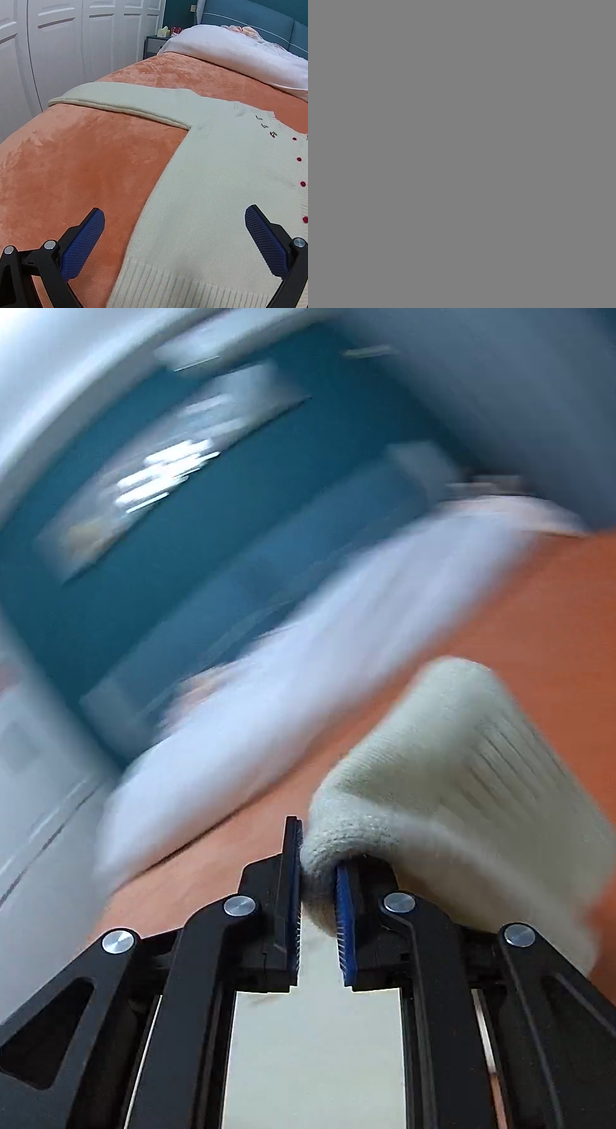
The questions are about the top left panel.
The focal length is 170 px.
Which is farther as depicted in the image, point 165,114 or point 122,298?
point 165,114

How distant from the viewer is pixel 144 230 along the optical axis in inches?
6.52

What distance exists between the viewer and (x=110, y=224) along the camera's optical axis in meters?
0.189

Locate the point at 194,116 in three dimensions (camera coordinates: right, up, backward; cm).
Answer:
(8.2, 7.7, -34.0)

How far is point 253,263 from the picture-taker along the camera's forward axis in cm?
14.3

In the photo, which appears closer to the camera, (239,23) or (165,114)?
(165,114)

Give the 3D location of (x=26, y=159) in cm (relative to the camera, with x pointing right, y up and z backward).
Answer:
(-23.1, -0.7, -24.6)

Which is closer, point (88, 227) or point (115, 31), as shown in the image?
point (88, 227)

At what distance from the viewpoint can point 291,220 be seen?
7.00 inches

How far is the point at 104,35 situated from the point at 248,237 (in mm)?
1424

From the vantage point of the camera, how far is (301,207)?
193mm

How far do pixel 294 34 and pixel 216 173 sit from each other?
1791 mm

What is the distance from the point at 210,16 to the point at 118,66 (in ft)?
3.247

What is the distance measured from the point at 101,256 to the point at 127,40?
1.617 meters

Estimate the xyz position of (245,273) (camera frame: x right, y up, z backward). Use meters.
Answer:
(0.097, -0.133, -0.136)

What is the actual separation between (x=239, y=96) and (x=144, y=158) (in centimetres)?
42.3

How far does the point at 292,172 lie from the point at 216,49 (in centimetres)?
74.0

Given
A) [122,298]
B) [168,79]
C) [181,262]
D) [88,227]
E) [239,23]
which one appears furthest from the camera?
[239,23]

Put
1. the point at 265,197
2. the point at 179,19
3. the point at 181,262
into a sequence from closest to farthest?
the point at 181,262
the point at 265,197
the point at 179,19

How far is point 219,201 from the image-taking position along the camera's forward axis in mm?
204

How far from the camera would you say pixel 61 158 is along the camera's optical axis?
253 mm

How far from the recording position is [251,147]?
0.289 meters

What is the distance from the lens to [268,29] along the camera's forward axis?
986mm
